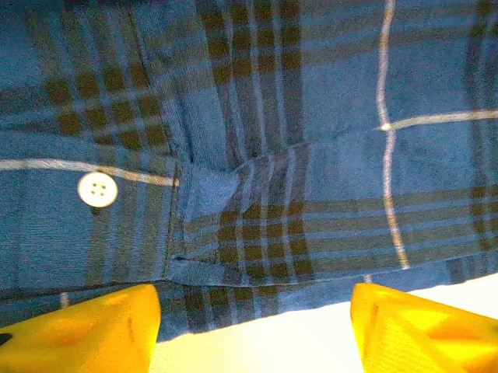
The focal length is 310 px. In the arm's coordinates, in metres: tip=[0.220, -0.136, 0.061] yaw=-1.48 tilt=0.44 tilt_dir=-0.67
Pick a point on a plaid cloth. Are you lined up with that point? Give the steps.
Plaid cloth: at (298, 151)
Spot straight below the gripper: (223, 252)
Gap right in the picture: about 0.036 m
Gap up in the picture: about 0.044 m
Picture right, in the arm's axes = (cos(yaw), sin(yaw)) = (cos(-1.48), sin(-1.48)) = (0.091, -0.996)
Picture up, in the arm's axes = (-sin(yaw), cos(yaw)) = (0.996, 0.091)
Move = gap right * picture right + gap up * picture up = 0.036 * (0.091, -0.996) + 0.044 * (0.996, 0.091) = (0.047, -0.032) m
New position = tip + move = (0.220, -0.136) + (0.047, -0.032) = (0.267, -0.168) m
Length of the move = sqrt(0.047^2 + (-0.032)^2) = 0.057 m
Lined up (within 0.02 m)? 0.057 >= 0.02, so no
